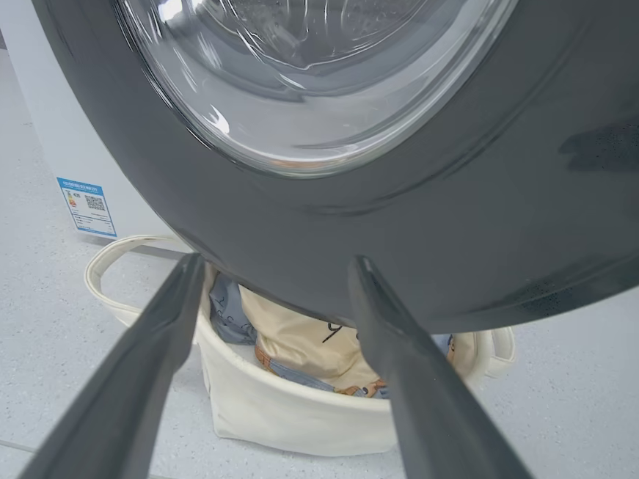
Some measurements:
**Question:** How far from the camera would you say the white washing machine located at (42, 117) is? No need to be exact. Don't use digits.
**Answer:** Forty centimetres.

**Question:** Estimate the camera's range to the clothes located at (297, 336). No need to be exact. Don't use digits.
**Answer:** Thirty-five centimetres.

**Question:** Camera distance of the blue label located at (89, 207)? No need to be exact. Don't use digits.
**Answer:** Fifty-one centimetres.

